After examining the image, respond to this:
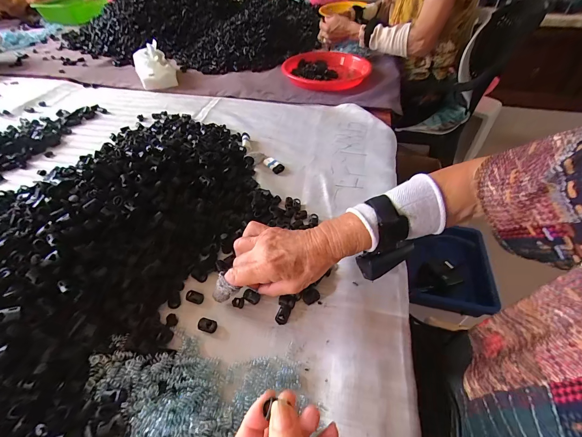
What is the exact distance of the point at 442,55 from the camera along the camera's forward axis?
0.67m

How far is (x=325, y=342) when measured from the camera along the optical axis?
309mm

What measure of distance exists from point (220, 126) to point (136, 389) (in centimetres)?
50.0

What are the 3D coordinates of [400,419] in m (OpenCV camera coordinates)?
(0.101, 0.186, 0.259)

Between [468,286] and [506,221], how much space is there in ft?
1.34

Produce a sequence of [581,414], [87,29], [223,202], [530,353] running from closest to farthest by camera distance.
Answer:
[581,414], [530,353], [223,202], [87,29]

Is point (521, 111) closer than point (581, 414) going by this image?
No

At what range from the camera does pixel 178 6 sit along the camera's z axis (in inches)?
36.66

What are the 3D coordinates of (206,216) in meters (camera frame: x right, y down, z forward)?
(-0.120, -0.003, 0.397)

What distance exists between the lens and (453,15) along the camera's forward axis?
1.942 feet

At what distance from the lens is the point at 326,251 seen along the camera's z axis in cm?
30.2

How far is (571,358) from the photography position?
189 mm

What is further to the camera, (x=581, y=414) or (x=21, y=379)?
(x=21, y=379)

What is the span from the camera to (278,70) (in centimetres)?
70.9

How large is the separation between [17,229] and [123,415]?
0.730ft

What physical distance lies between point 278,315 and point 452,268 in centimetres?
47.2

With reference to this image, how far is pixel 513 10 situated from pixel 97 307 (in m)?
1.06

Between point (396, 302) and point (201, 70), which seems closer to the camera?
point (396, 302)

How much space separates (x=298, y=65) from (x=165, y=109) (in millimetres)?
357

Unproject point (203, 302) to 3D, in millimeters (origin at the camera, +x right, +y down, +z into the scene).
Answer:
(-107, 103, 345)

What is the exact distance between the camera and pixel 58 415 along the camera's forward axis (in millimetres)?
225

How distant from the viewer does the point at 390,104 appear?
62.6 centimetres

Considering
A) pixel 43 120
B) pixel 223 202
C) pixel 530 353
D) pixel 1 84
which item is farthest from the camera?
pixel 1 84
